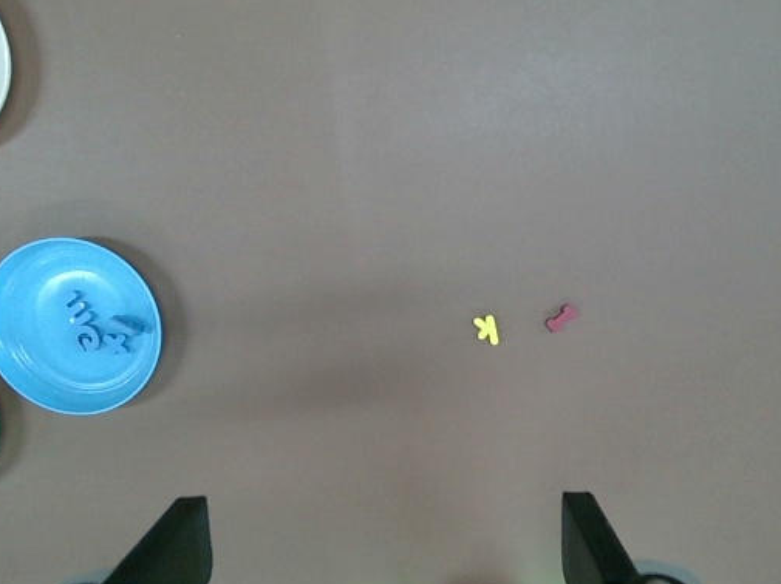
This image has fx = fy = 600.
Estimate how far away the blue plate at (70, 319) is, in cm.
67.5
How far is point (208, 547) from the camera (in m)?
0.150
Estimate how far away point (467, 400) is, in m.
0.677
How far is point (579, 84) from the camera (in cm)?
61.4
